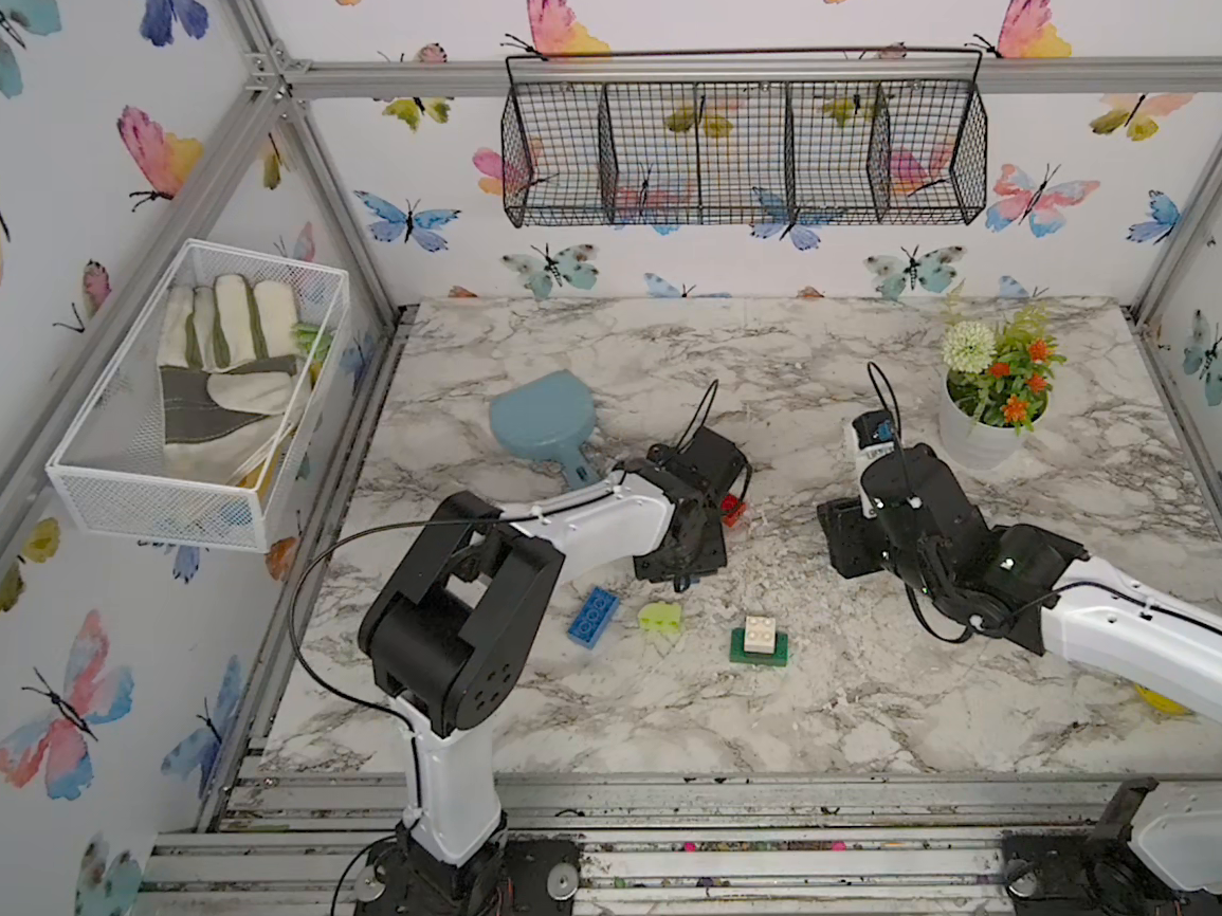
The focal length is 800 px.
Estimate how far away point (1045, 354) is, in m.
0.926
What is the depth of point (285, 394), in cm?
75.7
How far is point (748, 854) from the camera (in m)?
0.784
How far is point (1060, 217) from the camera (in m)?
1.142
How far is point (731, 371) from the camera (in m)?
1.166
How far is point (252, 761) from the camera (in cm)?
85.1
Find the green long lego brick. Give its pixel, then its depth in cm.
(778, 657), 88.1 cm
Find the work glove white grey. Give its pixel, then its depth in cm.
(229, 351), 78.5 cm
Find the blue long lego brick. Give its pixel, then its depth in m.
(591, 619), 0.907 m
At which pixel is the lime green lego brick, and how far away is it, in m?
(656, 616), 0.900 m
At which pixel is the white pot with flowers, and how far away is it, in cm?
(996, 388), 96.2 cm
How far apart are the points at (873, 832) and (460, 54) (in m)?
0.972
